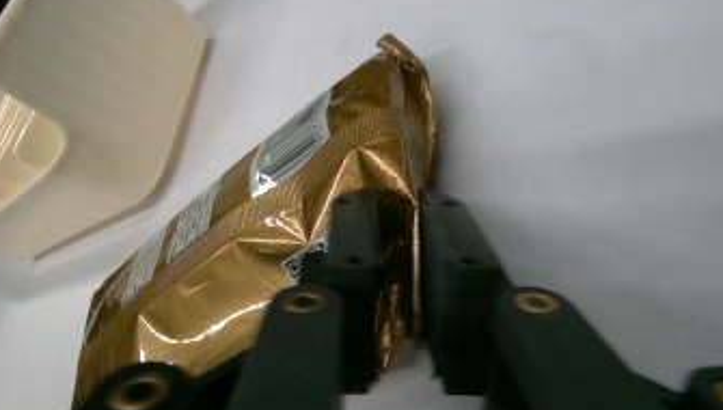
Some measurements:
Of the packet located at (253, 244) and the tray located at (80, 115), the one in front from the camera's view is the packet.
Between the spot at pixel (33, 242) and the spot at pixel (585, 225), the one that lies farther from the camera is the spot at pixel (33, 242).
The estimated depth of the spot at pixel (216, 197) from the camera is 15 centimetres.
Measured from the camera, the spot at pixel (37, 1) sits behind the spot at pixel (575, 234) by 10 centimetres.
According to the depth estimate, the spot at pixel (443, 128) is 14 centimetres from the camera.
